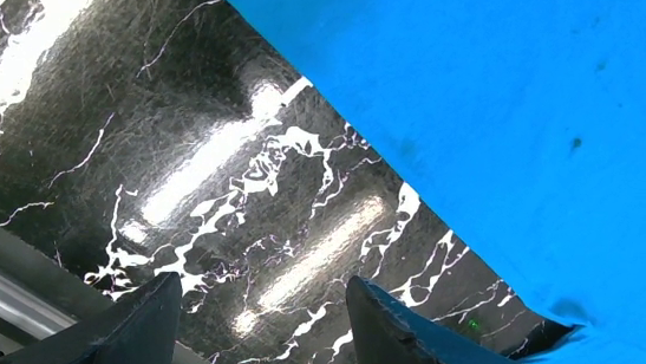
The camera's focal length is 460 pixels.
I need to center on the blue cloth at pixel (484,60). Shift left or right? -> Pretty sure it's right.
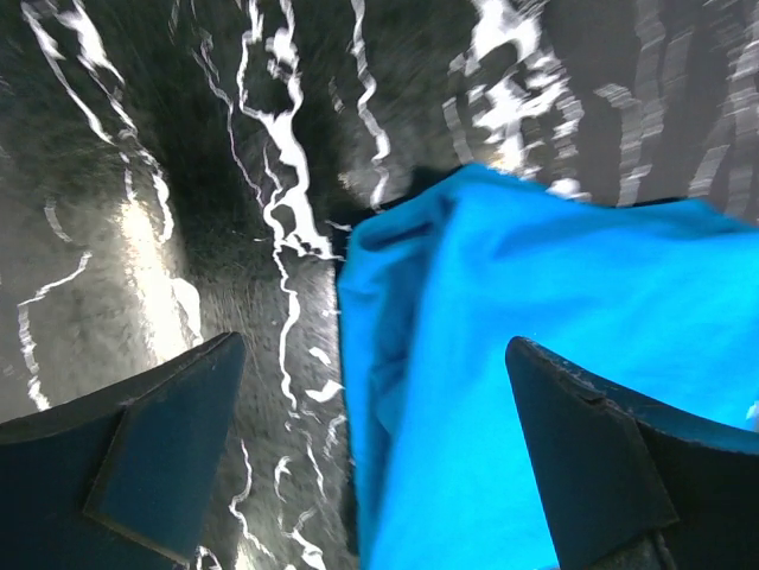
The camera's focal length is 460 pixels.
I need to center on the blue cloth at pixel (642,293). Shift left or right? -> Pretty sure it's right.
